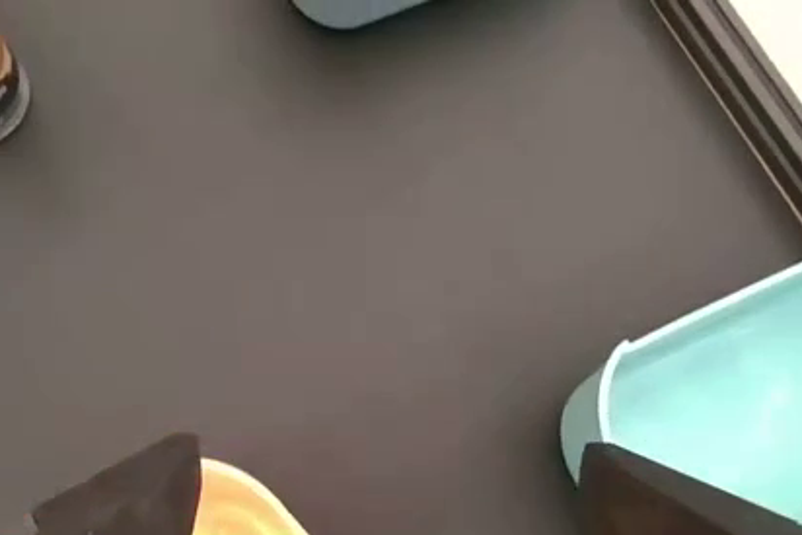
In the gripper's forward direction, the gap from the tips to the teal bin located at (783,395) measures 188 mm.
To reach the teal bin, the hand has to go right.
